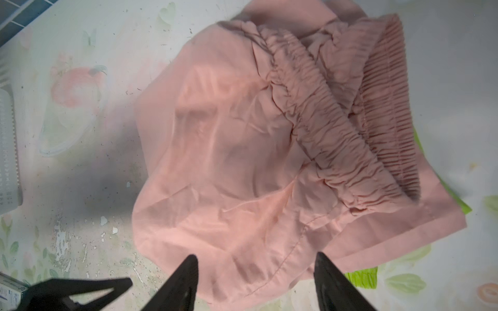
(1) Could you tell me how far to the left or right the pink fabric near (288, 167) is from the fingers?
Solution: right by 3.1 cm
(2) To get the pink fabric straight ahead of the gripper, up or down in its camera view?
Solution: up
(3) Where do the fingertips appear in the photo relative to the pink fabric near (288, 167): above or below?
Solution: below
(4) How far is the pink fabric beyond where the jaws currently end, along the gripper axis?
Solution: 6.7 cm
